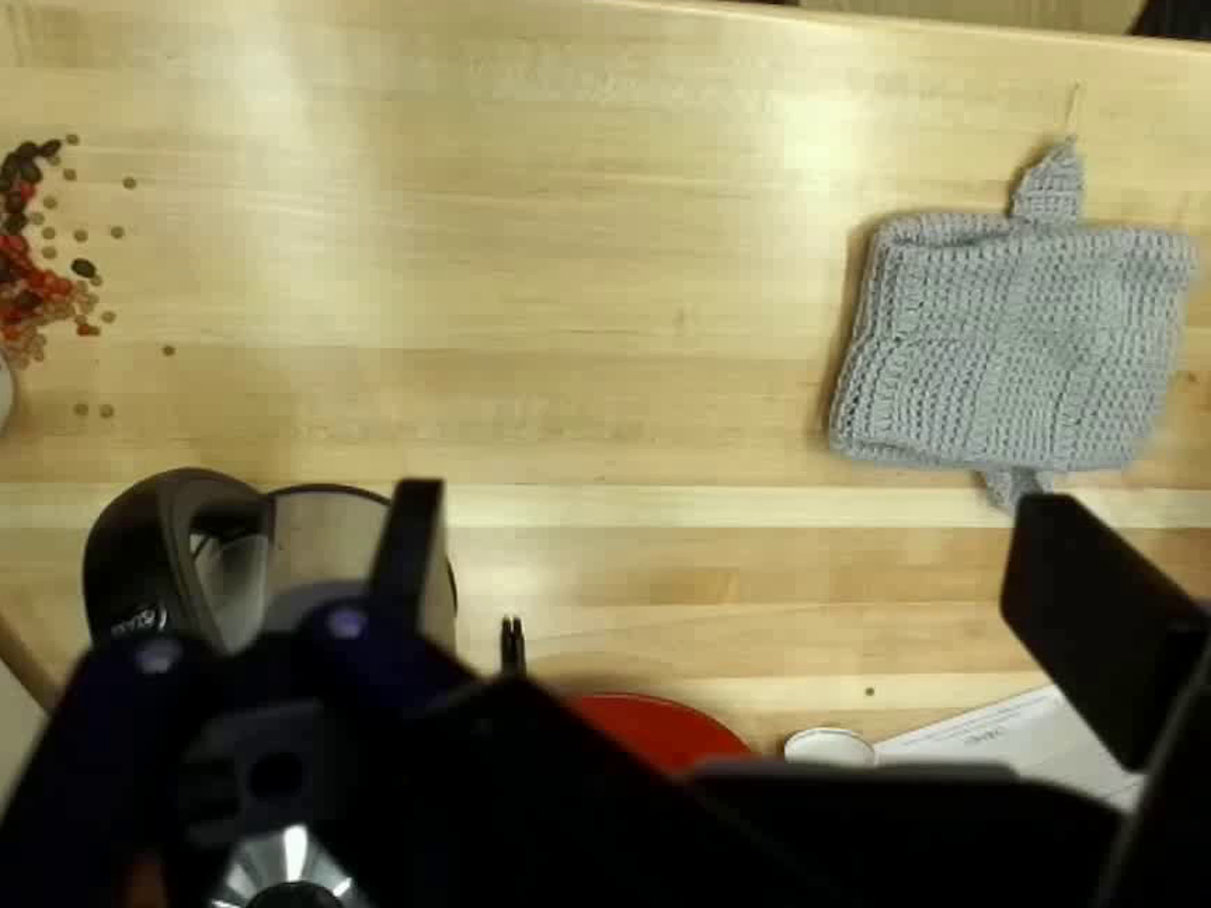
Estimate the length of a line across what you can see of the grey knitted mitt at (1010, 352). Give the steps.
True span ≈ 19.8 cm
Opposite edges: (982, 479), (1057, 142)
Span in the image = sqrt((1057 - 982)^2 + (479 - 142)^2) = 345 px
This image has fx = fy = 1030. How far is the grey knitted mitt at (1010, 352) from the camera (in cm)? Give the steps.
Depth = focal length * true span / span in the image = 1030 * 19.8 / 345 = 59.1 cm
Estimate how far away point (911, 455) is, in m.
0.602
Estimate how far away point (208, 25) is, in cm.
48.0
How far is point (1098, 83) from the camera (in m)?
0.557
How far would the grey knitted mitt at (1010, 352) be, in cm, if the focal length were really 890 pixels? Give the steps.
Depth = focal length * true span / span in the image = 890 * 19.8 / 345 = 51.1 cm
